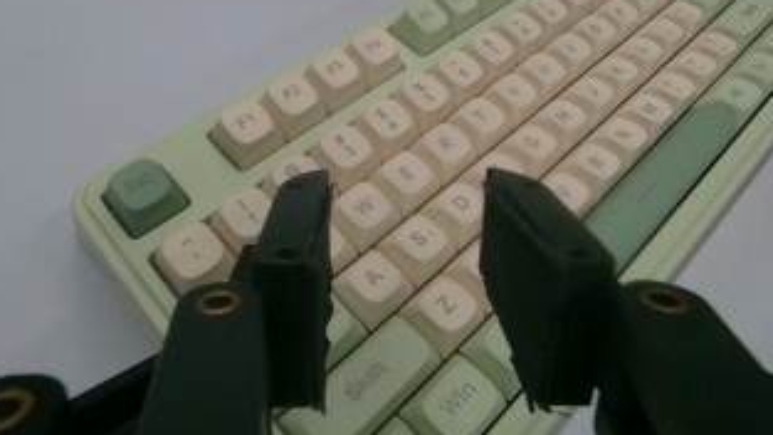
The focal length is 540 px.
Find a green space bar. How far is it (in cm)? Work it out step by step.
Location: (650, 191)
Endpoints: (641, 161), (682, 196)
Span in the image = √((682 - 641)² + (196 - 161)²) = 54 px
True span ≈ 1.7 cm
Depth = focal length × true span / span in the image = 540 × 1.7 / 54 = 17.0 cm
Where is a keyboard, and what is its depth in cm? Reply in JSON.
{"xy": [606, 65], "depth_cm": 20.7}
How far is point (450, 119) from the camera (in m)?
0.18
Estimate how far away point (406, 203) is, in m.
0.17
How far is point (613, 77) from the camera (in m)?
0.20
